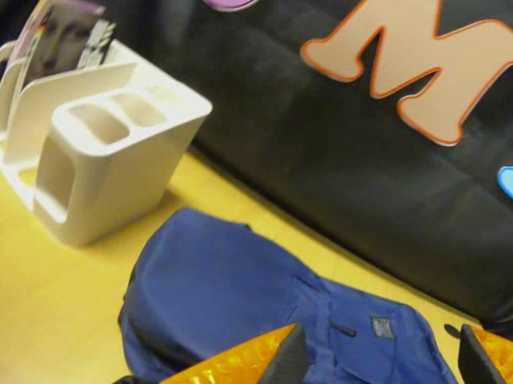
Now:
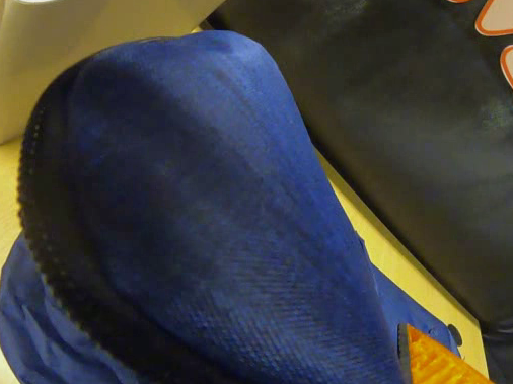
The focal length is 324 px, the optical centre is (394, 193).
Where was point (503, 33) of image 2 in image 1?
[392, 92]
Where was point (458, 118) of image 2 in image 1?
[385, 163]
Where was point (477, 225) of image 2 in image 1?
[434, 238]
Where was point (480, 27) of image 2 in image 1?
[374, 94]
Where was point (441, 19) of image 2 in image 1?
[346, 96]
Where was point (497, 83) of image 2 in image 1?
[403, 129]
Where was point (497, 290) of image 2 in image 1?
[478, 287]
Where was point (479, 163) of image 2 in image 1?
[414, 191]
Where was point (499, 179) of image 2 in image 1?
[435, 198]
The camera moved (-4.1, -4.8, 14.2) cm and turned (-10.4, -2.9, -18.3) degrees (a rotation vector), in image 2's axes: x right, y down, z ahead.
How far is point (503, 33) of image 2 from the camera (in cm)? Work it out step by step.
In image 1: (392, 92)
Lens distortion: too large to triangulate
Depth by eye ≈ 36.8 cm
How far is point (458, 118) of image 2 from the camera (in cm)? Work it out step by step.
In image 1: (385, 163)
Lens distortion: too large to triangulate
Depth by eye ≈ 44.6 cm
